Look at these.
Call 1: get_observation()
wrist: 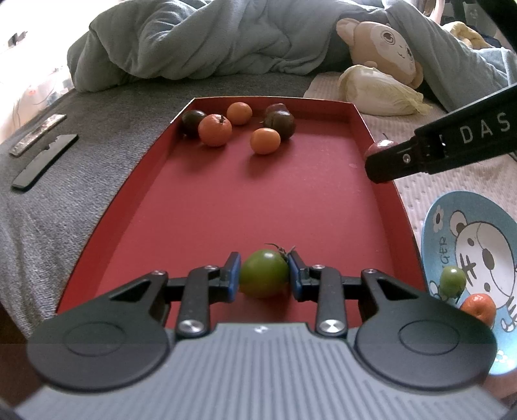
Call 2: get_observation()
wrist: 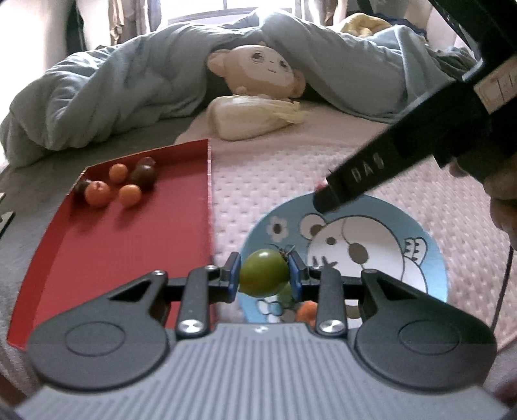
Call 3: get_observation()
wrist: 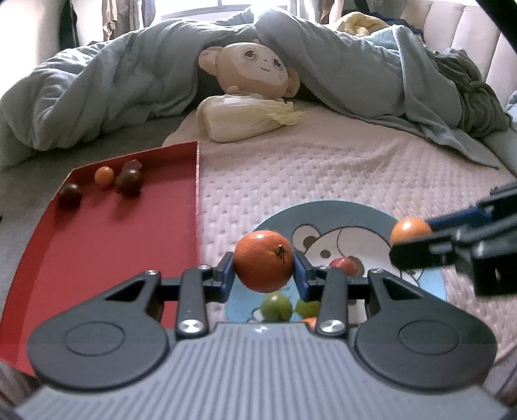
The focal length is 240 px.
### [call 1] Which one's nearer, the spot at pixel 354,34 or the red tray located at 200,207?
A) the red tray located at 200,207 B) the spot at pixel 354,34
A)

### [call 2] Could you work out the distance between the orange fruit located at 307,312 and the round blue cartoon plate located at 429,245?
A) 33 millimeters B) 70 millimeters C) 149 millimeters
C)

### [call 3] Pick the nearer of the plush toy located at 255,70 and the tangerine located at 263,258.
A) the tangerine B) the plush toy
A)

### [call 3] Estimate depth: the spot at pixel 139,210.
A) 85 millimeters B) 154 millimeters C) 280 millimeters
C)

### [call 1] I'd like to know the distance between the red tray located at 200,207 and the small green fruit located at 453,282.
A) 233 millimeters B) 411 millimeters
A)

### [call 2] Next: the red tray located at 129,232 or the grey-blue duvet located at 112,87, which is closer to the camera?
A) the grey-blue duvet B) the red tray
B)

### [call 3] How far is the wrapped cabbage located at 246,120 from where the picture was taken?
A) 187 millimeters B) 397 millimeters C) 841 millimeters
B)

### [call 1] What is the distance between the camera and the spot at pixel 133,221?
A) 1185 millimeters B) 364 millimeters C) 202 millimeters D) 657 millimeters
C)

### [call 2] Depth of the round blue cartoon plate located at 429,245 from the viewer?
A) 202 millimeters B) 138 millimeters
A)

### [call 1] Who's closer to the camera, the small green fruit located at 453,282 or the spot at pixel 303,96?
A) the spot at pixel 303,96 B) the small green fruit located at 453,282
B)

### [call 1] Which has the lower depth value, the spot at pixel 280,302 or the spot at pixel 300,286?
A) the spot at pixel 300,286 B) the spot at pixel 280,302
A)

